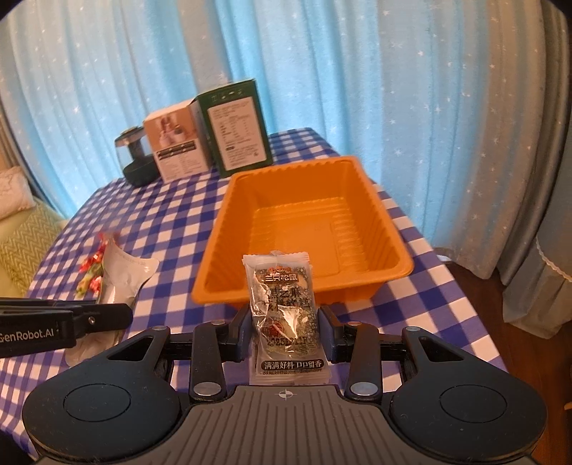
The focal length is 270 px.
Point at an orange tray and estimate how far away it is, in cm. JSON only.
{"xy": [322, 209], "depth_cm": 43.4}
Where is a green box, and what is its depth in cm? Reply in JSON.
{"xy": [227, 113], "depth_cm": 50.2}
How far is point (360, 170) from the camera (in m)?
0.384
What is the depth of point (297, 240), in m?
0.390
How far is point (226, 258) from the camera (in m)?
0.322
